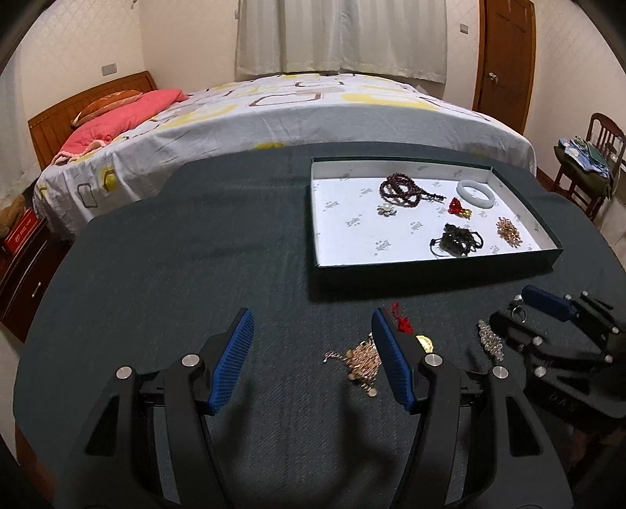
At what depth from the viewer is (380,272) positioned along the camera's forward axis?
191mm

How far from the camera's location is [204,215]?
29.9 cm

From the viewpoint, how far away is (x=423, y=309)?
0.192 m

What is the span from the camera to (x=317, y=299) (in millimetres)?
206

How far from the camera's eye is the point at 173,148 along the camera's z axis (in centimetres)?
52.4

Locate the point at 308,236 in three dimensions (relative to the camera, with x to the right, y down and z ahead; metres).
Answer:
(-0.005, -0.018, 0.263)

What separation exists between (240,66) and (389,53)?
3.721 ft

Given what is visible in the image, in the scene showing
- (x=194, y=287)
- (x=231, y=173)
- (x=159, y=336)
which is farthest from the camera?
(x=231, y=173)

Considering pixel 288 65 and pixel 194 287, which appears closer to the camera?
pixel 194 287

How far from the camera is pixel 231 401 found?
14.4cm

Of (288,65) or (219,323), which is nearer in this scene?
(219,323)

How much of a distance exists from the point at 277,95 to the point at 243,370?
2.650ft

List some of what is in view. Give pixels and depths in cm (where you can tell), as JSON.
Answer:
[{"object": "red tassel charm", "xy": [403, 325]}, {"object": "dark tabletop", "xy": [176, 274], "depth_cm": 23.1}, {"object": "tray", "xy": [430, 270], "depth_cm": 19.2}]

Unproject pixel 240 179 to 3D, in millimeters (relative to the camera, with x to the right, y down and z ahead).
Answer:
(-124, -125, 384)

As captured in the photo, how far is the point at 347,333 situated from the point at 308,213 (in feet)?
0.521

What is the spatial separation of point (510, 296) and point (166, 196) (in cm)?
50.1

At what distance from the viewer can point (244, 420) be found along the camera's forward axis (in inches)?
5.31

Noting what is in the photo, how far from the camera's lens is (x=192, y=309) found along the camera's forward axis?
20.1cm
